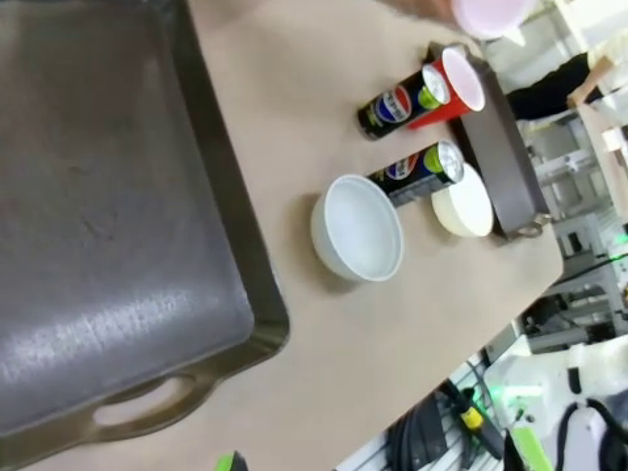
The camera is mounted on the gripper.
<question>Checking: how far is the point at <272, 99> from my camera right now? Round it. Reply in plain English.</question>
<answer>Depth: 21 inches.</answer>
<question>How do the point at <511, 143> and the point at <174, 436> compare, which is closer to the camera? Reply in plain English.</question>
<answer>The point at <174, 436> is nearer.</answer>
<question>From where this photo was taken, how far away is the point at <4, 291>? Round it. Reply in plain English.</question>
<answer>It's about 11 inches away.</answer>
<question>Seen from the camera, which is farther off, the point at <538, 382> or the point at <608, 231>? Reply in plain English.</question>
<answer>I'd go with the point at <608, 231>.</answer>
